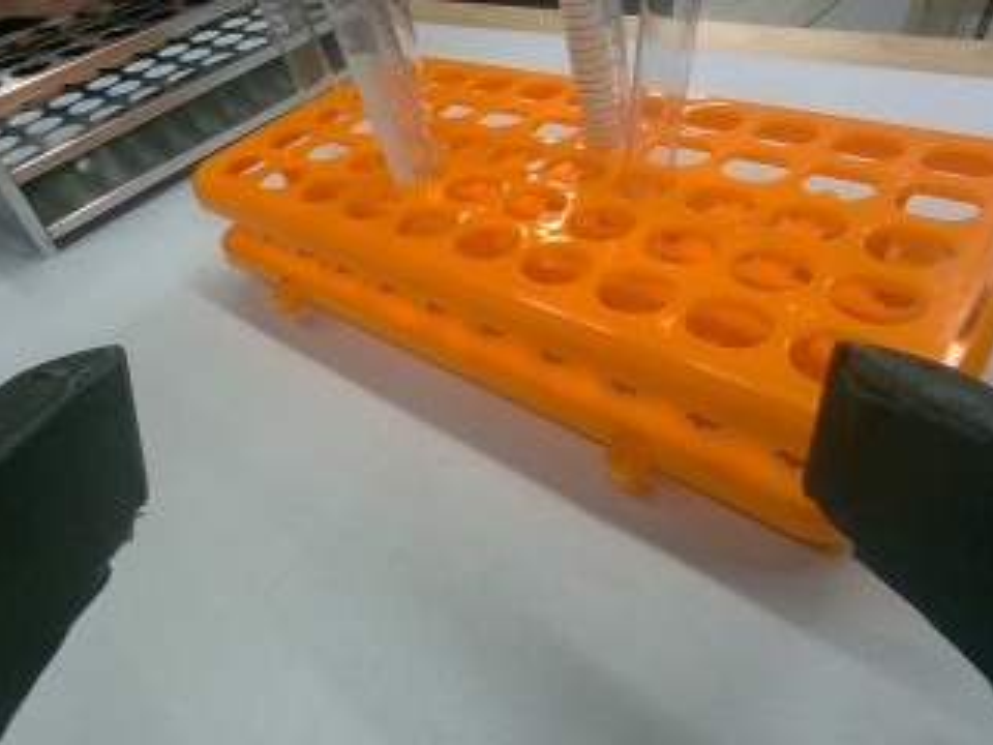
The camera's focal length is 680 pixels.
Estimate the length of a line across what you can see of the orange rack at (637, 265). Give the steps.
True size ≈ 23.2 cm
Edge pixels: (225, 242), (990, 353)
Size in the image = √((990 − 225)² + (353 − 242)²) = 773 px
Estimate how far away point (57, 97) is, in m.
0.320
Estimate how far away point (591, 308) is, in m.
0.159
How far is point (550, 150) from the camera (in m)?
0.217
